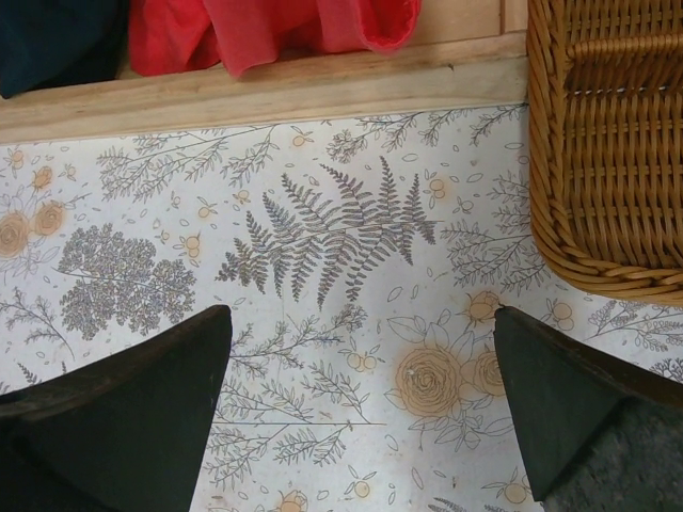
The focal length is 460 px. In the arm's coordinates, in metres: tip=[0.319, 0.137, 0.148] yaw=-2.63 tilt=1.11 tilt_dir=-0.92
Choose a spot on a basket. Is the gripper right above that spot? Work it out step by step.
Basket: at (671, 79)
Going straight down, the gripper lands at: (423, 336)
Gap right in the image: about 0.144 m
Gap up in the image: about 0.137 m
Image right, in the arm's axes = (cos(yaw), sin(yaw)) = (cos(-2.63), sin(-2.63)) = (-0.872, -0.490)
Image up, in the arm's axes = (-sin(yaw), cos(yaw)) = (0.490, -0.872)
Move = gap right * image right + gap up * image up = 0.144 * (-0.872, -0.490) + 0.137 * (0.490, -0.872) = (-0.058, -0.190) m
Target = tip + move = (0.319, 0.137) + (-0.058, -0.190) = (0.261, -0.053) m
Distance to move = sqrt((-0.058)^2 + (-0.190)^2) = 0.199 m
Lined up (within 0.02 m)? 0.199 >= 0.02, so no
